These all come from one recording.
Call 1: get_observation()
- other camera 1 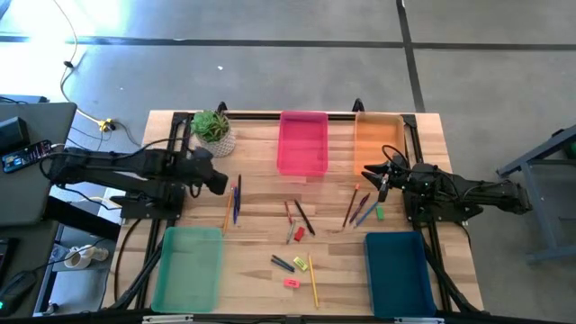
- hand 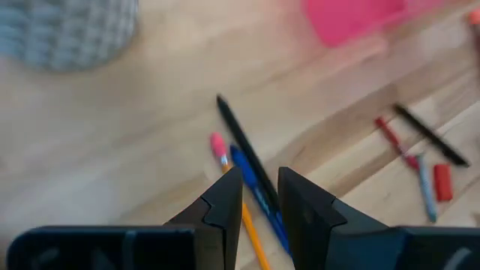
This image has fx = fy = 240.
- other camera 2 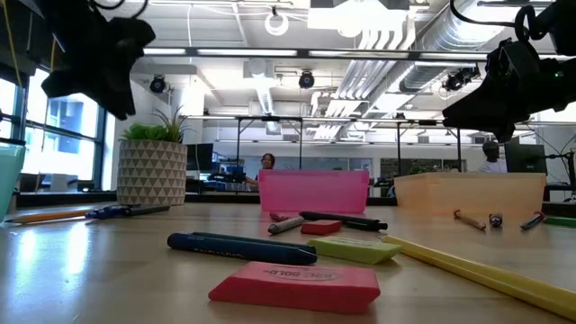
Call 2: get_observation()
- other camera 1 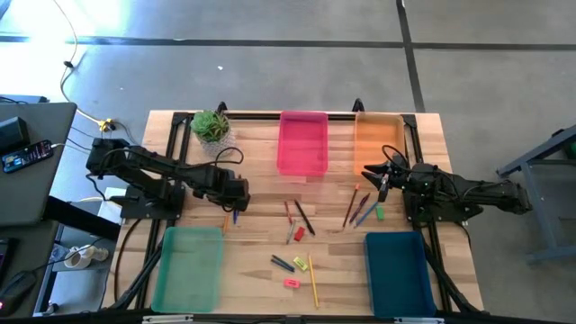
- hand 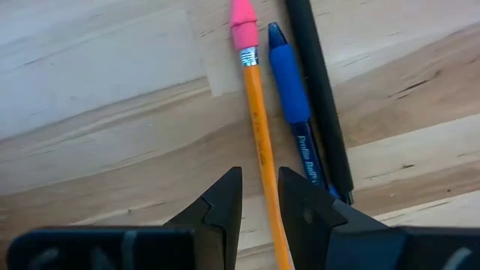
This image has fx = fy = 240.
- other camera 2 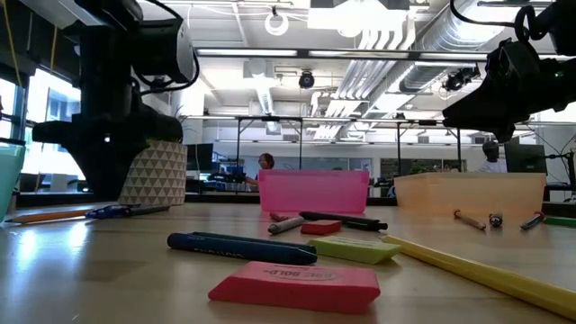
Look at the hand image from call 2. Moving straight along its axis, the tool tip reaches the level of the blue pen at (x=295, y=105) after 1.2 centimeters.
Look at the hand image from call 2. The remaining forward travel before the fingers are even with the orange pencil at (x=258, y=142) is 1.0 centimeters.
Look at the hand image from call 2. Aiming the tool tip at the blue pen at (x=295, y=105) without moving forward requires 1.4 centimeters right and 3.1 centimeters up.
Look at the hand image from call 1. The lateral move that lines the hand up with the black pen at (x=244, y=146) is 0.8 centimeters left.
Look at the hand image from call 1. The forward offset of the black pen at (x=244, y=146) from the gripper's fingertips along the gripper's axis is 12.9 centimeters.
